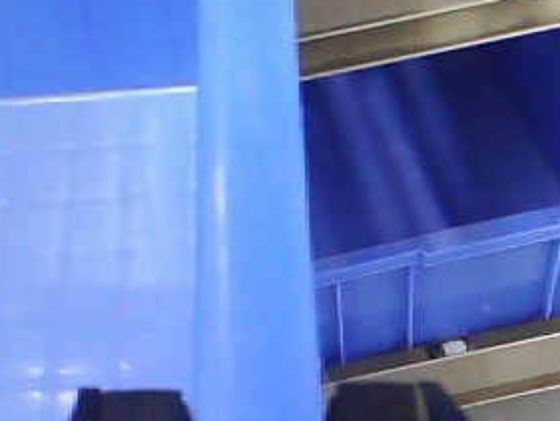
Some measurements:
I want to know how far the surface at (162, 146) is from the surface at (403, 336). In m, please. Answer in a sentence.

Between the surface at (162, 146) and the surface at (403, 336), the distance is 0.658 metres.

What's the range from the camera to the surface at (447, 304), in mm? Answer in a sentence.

From where the picture was taken, the surface at (447, 304) is about 930 millimetres away.

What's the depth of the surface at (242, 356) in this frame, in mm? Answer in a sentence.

The camera is separated from the surface at (242, 356) by 109 millimetres.

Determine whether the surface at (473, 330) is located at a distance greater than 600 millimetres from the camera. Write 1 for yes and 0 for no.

1

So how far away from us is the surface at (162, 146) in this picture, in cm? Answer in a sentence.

The surface at (162, 146) appears at a camera distance of 32.8 centimetres.

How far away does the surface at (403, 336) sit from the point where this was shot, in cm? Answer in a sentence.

The surface at (403, 336) is at a depth of 95.1 centimetres.

